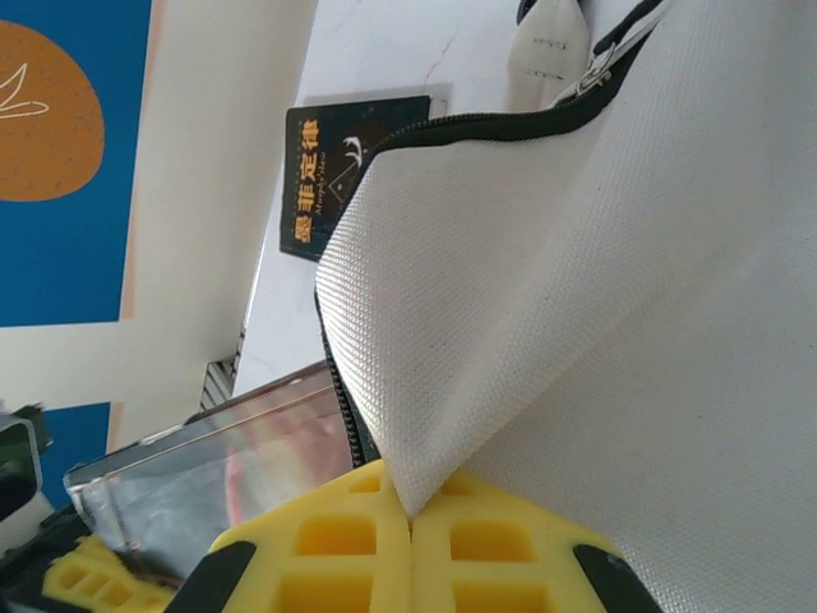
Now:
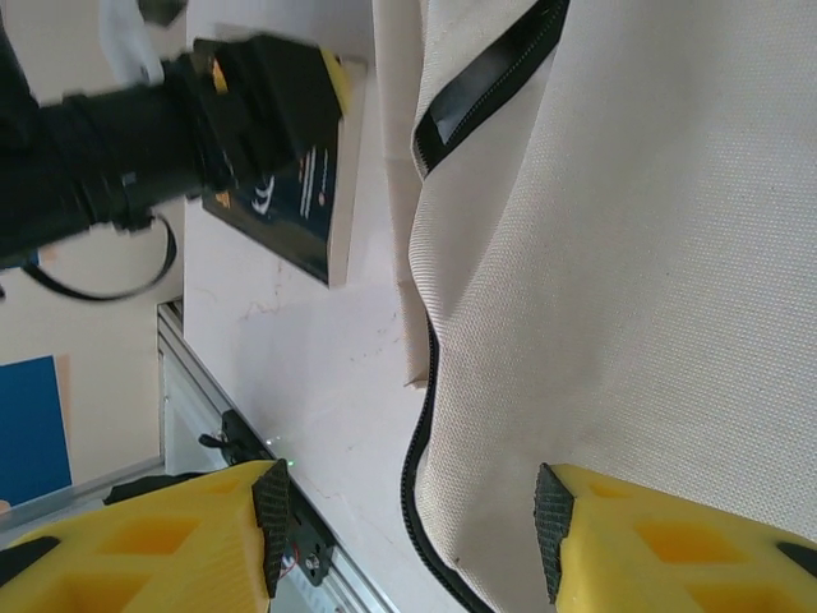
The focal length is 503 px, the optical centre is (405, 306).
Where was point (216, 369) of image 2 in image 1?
hidden
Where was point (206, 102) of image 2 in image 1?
moved
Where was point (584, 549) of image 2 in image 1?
on the gripper
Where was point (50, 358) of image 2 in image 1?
[108, 404]
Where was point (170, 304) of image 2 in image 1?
[219, 363]
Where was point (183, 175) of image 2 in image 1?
moved
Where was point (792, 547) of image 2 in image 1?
on the gripper
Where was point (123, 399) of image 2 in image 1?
hidden
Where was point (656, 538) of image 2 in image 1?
on the gripper
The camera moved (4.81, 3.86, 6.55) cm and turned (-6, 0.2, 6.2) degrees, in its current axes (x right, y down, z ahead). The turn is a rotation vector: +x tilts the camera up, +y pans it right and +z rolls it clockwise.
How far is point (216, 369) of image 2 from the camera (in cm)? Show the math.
Same point in image 1: hidden, so can't triangulate
Estimated depth ≈ 56.2 cm
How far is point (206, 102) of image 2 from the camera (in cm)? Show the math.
Same point in image 1: it moved, so can't triangulate
Estimated depth ≈ 22.1 cm
